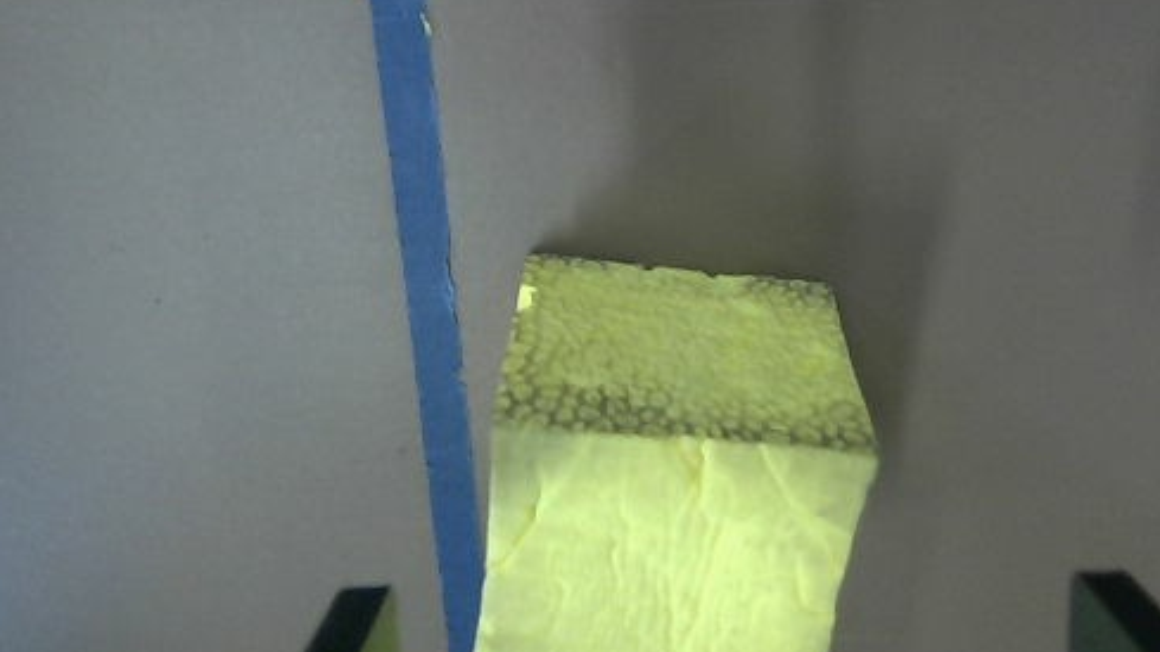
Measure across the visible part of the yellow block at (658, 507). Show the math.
Actual span ≈ 5.6 cm
Opposite edges: (488, 491), (857, 527)
Span in the image = √((857 − 488)² + (527 − 491)²) = 371 px
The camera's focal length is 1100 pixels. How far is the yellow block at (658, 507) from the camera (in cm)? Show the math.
Distance = focal length × actual span / span in the image = 1100 × 5.6 / 371 = 16.6 cm
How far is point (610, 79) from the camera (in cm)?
20.1
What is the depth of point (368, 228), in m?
0.213
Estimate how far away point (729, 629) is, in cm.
17.4
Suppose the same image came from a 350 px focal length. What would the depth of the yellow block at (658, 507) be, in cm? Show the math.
Distance = focal length × actual span / span in the image = 350 × 5.6 / 371 = 5.3 cm
